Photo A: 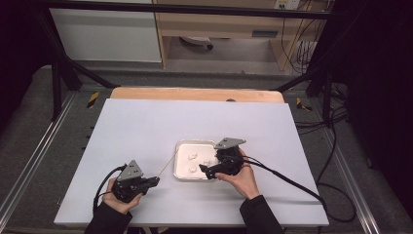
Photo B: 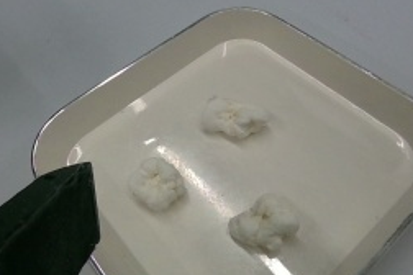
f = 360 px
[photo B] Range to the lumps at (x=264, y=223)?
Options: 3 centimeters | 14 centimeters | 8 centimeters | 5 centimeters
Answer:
14 centimeters
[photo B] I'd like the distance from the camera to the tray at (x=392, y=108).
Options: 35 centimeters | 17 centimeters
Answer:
17 centimeters
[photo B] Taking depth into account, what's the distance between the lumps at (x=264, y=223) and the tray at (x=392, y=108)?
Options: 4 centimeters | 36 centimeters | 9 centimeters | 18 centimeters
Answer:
9 centimeters
